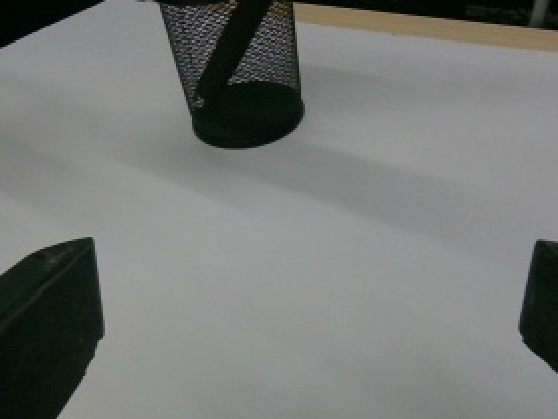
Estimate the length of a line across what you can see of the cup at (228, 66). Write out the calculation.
True size ≈ 7.7 cm
Endpoints: (178, 72), (298, 60)
Size in pixels = √((298 - 178)² + (72 - 60)²) = 121 px
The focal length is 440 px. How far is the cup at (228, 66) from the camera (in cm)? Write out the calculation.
Depth = focal length × true size / size in pixels = 440 × 7.7 / 121 = 28.0 cm
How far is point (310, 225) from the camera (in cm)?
23.8
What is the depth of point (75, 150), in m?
0.322
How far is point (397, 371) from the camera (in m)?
0.175
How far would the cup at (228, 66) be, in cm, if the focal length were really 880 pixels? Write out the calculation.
Depth = focal length × true size / size in pixels = 880 × 7.7 / 121 = 56.0 cm
